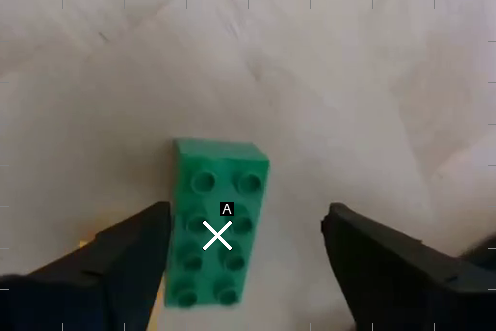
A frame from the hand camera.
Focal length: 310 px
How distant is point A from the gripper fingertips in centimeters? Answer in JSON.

{"result_cm": 1.4}

